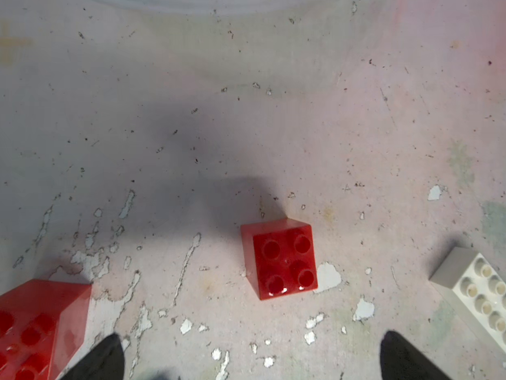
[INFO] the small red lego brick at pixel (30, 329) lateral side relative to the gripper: left
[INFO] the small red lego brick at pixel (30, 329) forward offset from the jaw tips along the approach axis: 0.6 inches
